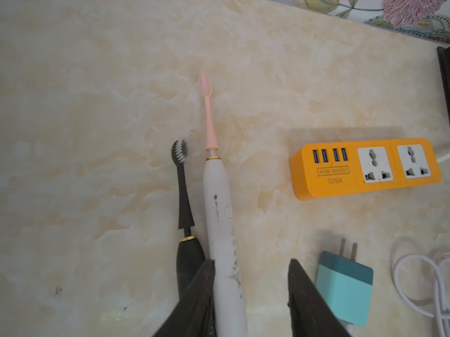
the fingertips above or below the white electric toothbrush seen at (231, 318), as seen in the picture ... above
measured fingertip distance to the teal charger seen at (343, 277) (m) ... 0.105
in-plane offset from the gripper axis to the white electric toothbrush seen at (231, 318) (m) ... left 0.015 / down 0.068
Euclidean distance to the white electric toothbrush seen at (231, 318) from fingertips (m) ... 0.070
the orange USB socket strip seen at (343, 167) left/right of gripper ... right
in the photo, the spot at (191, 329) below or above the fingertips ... below
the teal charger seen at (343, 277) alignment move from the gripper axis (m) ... right 0.076 / down 0.062
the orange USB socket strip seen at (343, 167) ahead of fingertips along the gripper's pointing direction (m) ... 0.097
